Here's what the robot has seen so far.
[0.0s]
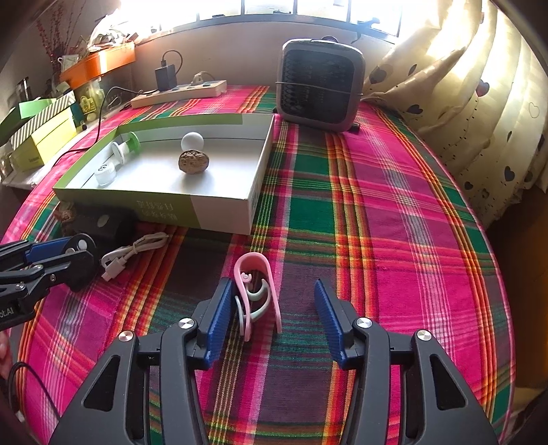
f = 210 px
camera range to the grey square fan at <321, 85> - 217 mm
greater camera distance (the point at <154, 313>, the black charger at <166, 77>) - the black charger at <166, 77>
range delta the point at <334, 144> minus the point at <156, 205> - 109 mm
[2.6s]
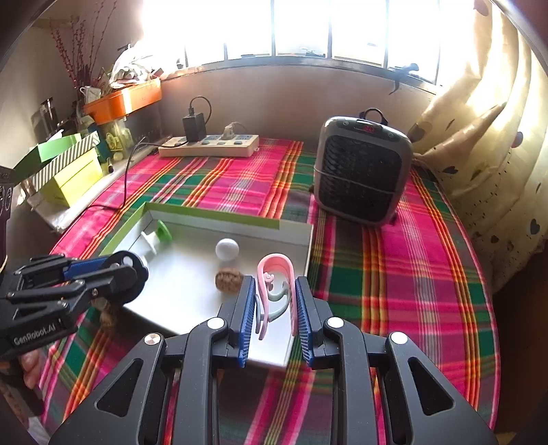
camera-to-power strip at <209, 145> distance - 421 mm
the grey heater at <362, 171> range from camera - 218 mm
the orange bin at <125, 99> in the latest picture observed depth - 371 mm
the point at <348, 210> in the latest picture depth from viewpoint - 257 mm
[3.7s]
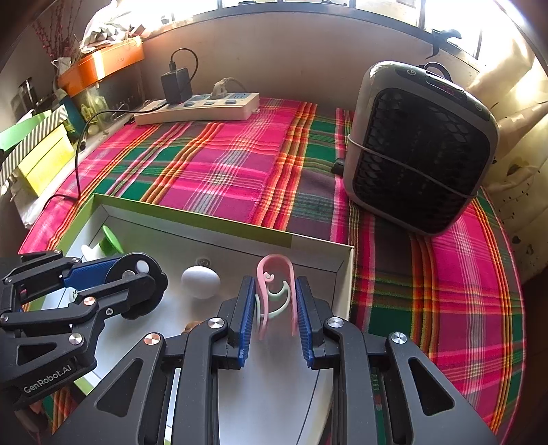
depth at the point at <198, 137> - 263 mm
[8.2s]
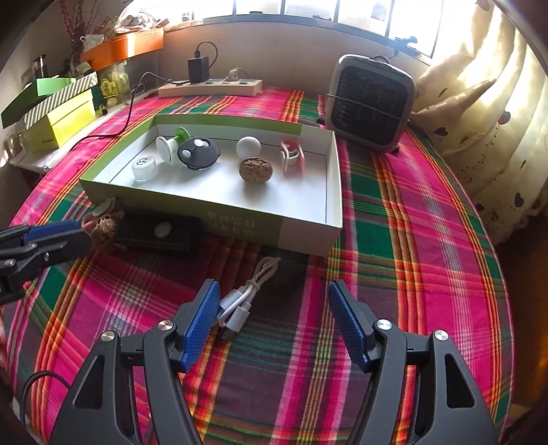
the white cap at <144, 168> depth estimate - 174 mm
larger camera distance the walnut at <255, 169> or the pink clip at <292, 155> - the pink clip
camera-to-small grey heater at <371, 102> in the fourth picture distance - 213 mm
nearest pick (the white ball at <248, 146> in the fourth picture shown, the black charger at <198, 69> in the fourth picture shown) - the white ball
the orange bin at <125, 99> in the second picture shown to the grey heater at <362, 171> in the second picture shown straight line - 577 mm
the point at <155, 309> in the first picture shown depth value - 112 mm
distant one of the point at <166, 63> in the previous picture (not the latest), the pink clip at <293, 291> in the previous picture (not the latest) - the point at <166, 63> in the previous picture (not the latest)
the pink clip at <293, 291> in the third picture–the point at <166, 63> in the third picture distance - 580 mm
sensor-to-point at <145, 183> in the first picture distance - 184 mm
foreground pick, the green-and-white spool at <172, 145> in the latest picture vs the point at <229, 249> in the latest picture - the point at <229, 249> in the latest picture
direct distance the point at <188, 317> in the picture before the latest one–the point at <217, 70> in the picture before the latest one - 488 mm
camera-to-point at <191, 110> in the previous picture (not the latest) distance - 289 mm
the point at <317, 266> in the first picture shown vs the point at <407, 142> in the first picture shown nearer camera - the point at <317, 266> in the first picture shown
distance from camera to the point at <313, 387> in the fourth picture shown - 96 mm
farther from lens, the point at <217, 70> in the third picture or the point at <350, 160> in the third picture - the point at <217, 70> in the third picture
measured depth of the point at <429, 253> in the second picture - 229 mm
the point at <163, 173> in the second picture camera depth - 395 mm
